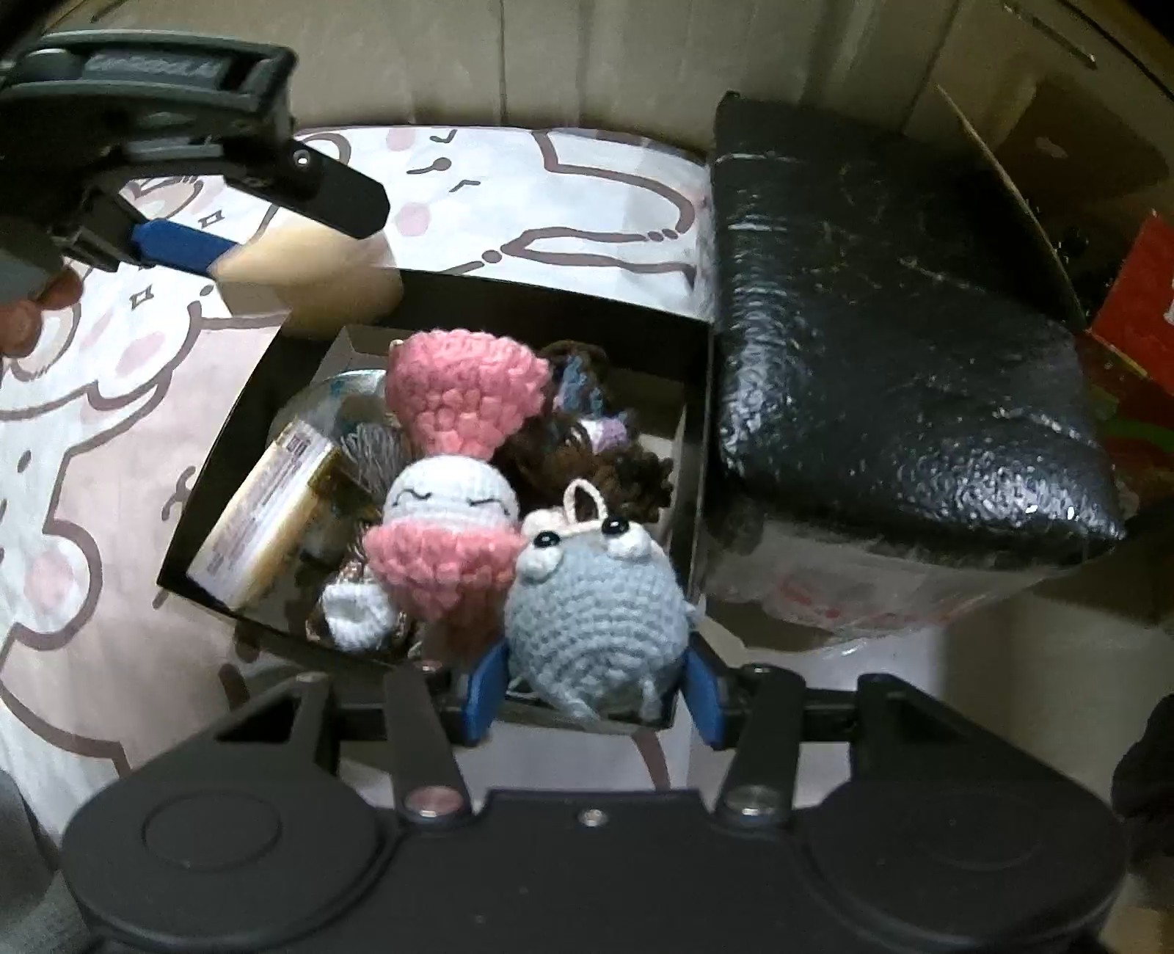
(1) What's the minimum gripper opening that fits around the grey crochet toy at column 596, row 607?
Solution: 44 millimetres
